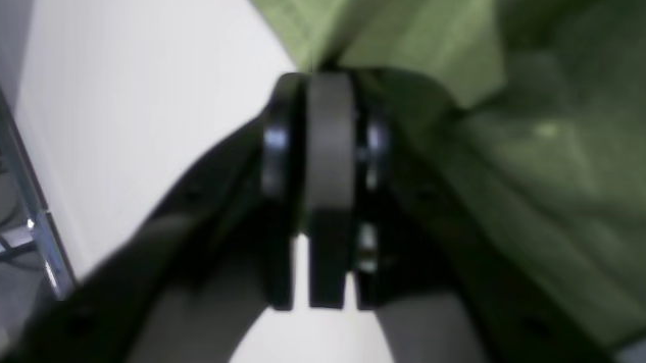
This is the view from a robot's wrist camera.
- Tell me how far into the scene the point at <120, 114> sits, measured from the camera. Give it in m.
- It's 0.332 m away.
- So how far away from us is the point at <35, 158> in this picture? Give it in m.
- 0.486 m or so.
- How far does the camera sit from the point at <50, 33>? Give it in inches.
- 15.5 in.
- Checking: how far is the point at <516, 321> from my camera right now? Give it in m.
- It's about 0.065 m away.
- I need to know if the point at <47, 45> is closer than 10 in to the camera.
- nope
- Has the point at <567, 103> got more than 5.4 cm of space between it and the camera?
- yep
